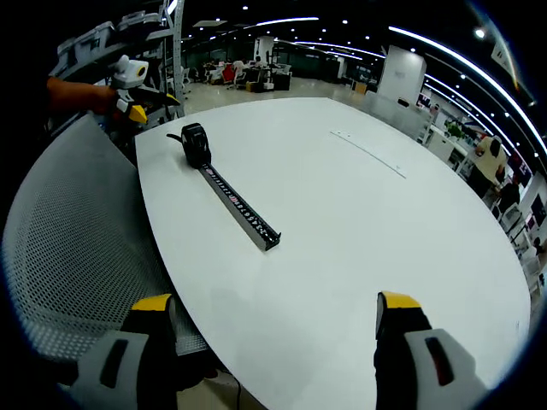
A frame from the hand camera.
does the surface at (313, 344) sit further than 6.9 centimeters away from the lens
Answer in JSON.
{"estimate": true}
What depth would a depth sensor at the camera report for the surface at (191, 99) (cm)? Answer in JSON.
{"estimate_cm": 346}
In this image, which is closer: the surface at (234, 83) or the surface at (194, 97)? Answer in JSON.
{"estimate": "surface at (194, 97)"}
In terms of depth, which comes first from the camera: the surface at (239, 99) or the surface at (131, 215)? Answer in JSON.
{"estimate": "surface at (131, 215)"}
